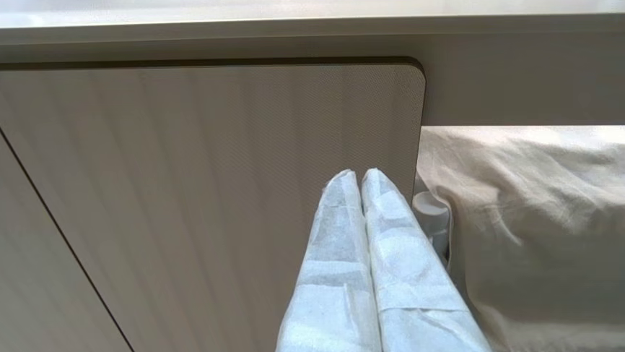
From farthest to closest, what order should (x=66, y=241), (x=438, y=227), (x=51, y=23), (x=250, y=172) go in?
(x=438, y=227) → (x=66, y=241) → (x=250, y=172) → (x=51, y=23)

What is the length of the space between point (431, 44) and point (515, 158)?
0.37 metres

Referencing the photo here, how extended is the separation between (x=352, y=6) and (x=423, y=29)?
6.3cm

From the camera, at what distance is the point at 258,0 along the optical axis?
1.398 ft

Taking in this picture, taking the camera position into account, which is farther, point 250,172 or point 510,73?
point 250,172

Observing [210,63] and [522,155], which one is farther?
[522,155]

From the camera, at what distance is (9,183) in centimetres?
51.6

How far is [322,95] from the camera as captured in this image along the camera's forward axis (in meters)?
0.42

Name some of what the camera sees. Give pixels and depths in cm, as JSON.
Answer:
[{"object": "cupboard door", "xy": [182, 235], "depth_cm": 54.8}]

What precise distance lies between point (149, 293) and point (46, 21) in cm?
36.3

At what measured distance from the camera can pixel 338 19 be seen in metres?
0.38

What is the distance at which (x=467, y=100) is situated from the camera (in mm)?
430

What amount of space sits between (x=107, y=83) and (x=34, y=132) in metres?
0.11

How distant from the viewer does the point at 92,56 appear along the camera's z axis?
41.9cm

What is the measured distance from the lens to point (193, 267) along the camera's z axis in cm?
58.5

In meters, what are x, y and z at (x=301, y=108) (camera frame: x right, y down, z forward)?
(-0.010, -0.060, 0.430)

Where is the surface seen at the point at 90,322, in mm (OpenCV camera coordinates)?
(-332, 220, 692)

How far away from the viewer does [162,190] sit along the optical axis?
50.4 cm
